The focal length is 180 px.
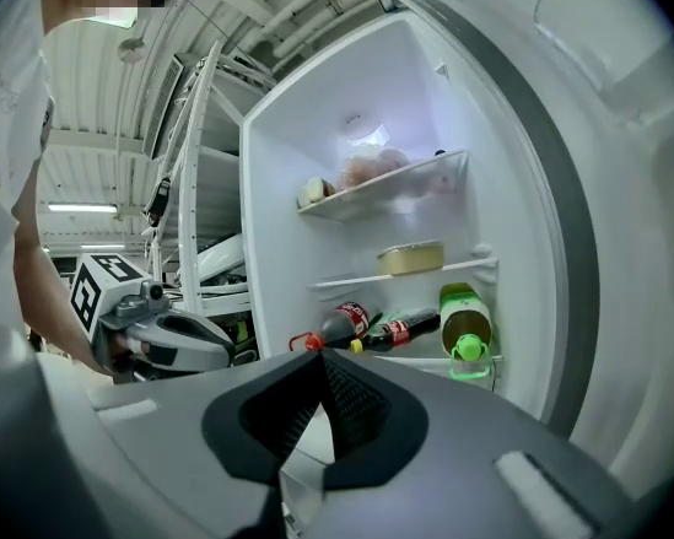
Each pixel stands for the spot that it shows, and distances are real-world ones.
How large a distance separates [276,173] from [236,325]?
2.596 ft

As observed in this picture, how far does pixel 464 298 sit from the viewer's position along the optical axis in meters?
0.318

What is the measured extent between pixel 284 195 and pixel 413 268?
1.151ft

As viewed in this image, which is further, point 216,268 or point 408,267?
point 216,268

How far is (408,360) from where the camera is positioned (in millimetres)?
344

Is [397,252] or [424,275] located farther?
[424,275]

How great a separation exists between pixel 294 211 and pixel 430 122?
481mm

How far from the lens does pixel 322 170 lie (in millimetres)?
584

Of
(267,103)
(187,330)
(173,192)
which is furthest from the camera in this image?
(173,192)

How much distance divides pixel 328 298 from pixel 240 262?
31.2 cm

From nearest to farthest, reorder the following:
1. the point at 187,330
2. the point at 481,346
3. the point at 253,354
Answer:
the point at 187,330, the point at 481,346, the point at 253,354

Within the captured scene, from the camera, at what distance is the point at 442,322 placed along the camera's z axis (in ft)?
1.000

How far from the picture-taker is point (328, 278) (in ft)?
1.793

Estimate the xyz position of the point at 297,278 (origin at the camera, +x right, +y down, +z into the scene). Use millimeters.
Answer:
(-96, 21, 446)

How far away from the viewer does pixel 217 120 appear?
2.052ft

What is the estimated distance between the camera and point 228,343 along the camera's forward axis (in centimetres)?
15.4

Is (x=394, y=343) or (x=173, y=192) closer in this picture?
(x=394, y=343)

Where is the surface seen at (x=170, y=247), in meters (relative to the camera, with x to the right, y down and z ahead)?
(-1.095, -0.132, 0.950)

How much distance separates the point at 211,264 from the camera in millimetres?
518

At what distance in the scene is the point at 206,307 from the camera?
1.109ft

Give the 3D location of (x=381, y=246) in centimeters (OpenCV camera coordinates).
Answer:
(15.7, -8.2, 64.5)

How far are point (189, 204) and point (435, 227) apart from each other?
0.673 meters

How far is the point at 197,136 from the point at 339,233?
1.691ft
